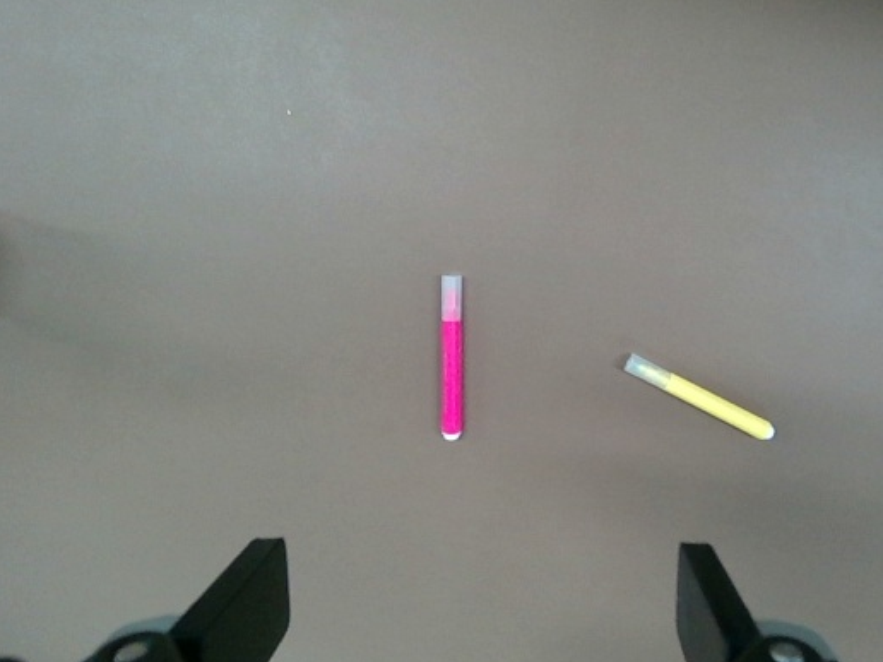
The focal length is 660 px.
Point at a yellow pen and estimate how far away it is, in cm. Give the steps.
Location: (639, 366)
Opposite edges: (626, 360), (773, 435)
Size in pixels = √((773 − 626)² + (435 − 360)²) = 165 px
Physical size ≈ 13.4 cm
Depth = focal length × physical size ÷ size in pixels = 660 × 13.4 ÷ 165 = 53.6 cm
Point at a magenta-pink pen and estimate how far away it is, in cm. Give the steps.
Location: (452, 281)
Opposite edges: (451, 276), (451, 440)
Size in pixels = 440 − 276 = 164 px
Physical size ≈ 13.1 cm
Depth = focal length × physical size ÷ size in pixels = 660 × 13.1 ÷ 164 = 52.7 cm
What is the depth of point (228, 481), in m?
0.547
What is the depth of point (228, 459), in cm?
54.4
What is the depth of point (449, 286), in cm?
51.2
